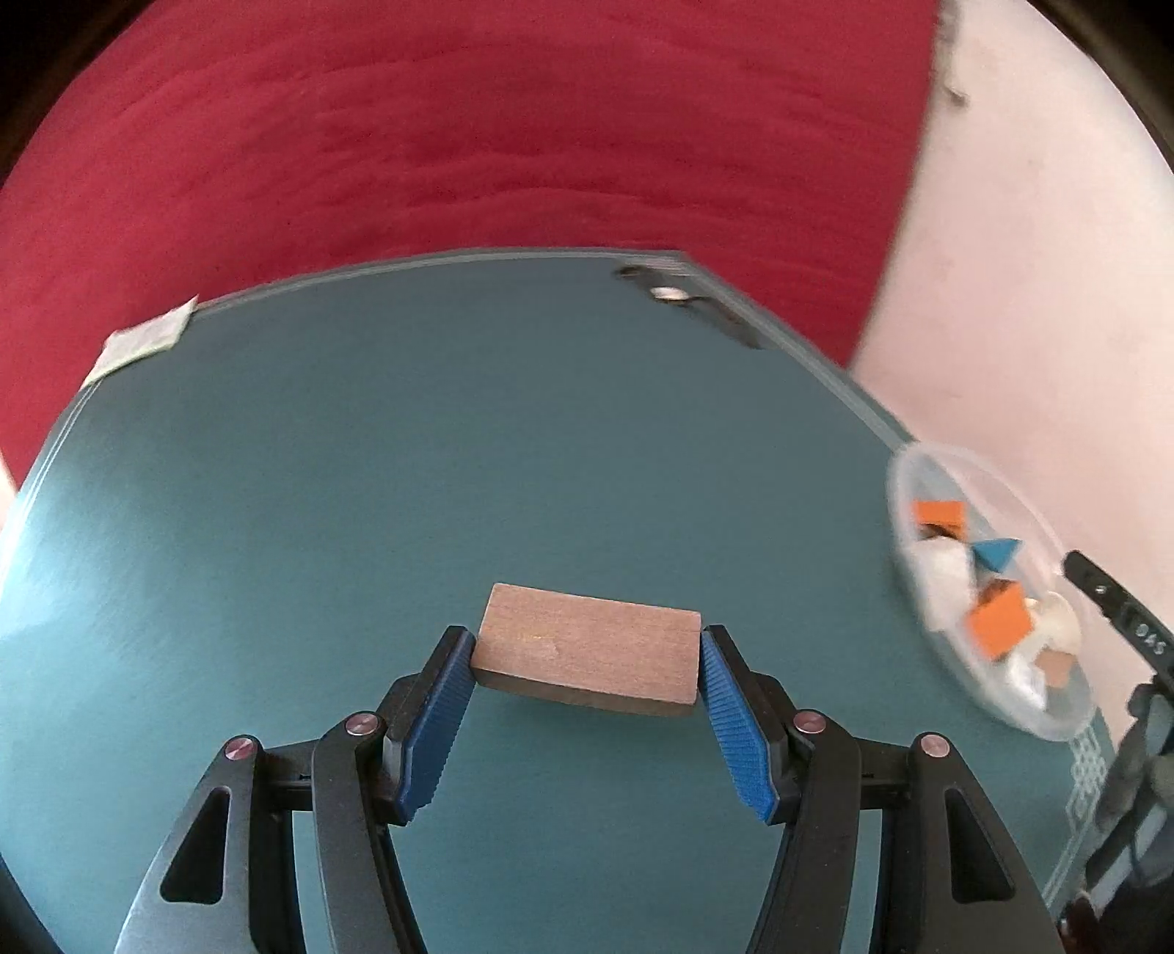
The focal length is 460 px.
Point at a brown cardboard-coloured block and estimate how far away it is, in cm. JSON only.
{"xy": [605, 654], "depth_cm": 11.2}
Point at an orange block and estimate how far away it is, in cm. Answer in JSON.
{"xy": [943, 514], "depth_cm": 21.7}
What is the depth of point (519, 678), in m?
0.110
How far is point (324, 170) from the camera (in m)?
0.320
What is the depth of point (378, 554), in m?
0.179
